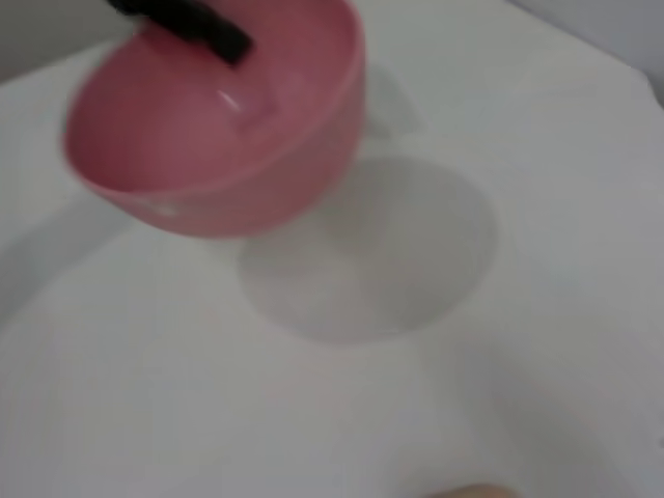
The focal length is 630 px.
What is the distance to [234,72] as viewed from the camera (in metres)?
0.39

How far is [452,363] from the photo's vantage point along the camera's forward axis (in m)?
0.34

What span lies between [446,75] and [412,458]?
31.0cm

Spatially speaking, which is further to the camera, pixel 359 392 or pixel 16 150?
pixel 16 150

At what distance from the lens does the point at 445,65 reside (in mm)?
509

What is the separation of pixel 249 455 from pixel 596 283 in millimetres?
211

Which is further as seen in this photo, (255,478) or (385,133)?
(385,133)

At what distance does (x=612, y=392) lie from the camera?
0.31m

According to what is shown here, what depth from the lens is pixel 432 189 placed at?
422 mm

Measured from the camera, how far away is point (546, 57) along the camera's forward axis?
0.49 meters

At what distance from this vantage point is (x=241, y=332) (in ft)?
1.27

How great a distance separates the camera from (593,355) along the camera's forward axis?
32.4 cm

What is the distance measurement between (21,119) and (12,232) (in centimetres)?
15.9

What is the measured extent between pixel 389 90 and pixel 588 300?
240mm

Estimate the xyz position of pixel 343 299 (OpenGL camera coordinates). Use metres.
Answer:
(0.003, -0.030, -0.378)

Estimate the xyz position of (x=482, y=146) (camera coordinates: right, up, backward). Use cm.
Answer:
(10.0, 7.2, -43.9)

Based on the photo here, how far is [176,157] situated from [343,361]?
0.16m

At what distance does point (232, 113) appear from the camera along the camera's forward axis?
397 mm

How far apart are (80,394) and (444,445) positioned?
0.22 meters

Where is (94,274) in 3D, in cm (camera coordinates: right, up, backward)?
(-17.3, -1.7, -44.8)
